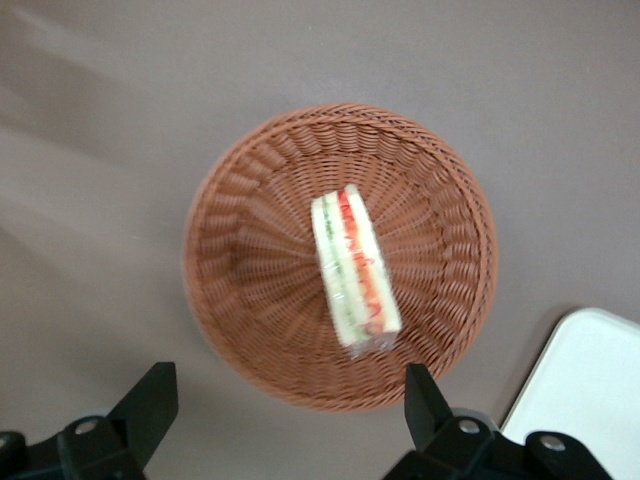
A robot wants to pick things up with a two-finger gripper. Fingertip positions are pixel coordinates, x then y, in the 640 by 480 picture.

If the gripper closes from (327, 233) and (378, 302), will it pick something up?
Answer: No

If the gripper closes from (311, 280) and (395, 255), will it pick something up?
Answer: Yes

